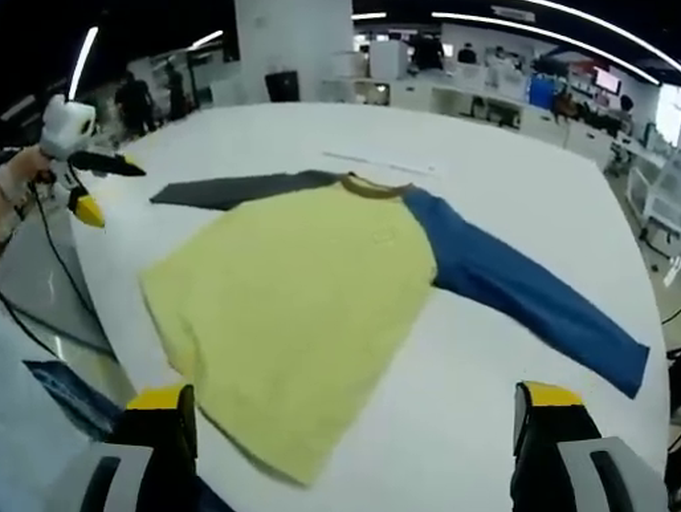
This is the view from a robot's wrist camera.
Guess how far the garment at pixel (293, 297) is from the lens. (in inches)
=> ~11.6 in
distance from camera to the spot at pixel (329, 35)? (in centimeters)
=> ~250.8 cm
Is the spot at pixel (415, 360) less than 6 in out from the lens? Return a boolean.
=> False
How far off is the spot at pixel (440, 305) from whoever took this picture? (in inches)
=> ~10.8 in
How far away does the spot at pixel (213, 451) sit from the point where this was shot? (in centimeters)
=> ~17.1 cm
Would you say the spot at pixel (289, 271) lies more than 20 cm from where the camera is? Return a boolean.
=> True
